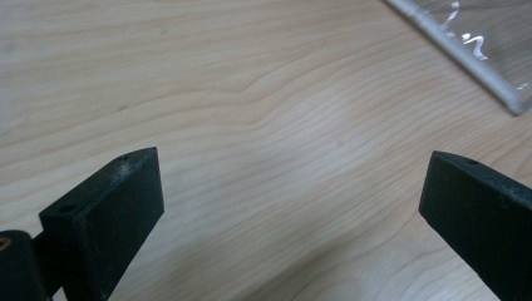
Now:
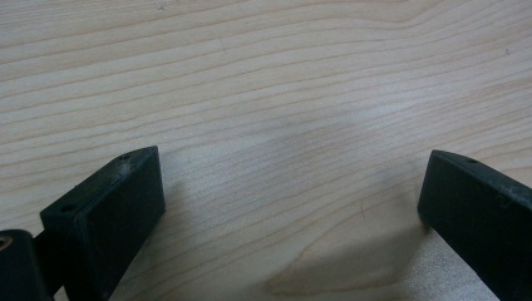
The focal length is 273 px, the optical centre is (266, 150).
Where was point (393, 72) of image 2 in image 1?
[244, 175]
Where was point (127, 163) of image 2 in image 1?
on the gripper
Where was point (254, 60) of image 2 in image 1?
hidden
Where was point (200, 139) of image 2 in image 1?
hidden
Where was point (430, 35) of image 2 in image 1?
[279, 133]
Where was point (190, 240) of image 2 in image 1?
out of view
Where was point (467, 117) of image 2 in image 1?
[308, 212]
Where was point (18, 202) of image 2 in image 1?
out of view
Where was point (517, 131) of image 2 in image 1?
[348, 219]
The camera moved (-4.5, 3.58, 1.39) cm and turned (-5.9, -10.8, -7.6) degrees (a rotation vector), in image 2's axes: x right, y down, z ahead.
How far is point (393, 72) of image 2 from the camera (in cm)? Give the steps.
Match in image 1: (244, 175)
Lens distortion: small
With the camera's turn undone = (244, 175) rotated by (5.9, 10.8, 7.6) degrees = (294, 147)
Parallax in x = 294 − 393 = -99 px
Pixels from centre = 294 − 266 = 28 px
Depth = (focal length × move right − pixels from centre × move ahead) ÷ parallax = (273 × (-4.5) − 28 × 1.39) ÷ (-99) = (-1228.5 − 38.92) ÷ (-99) = -1267.42 ÷ (-99) = 12.8 cm
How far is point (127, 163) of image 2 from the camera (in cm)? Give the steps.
Match in image 1: it moves with the camera, so can't triangulate
Depth by eye ≈ 7.7 cm
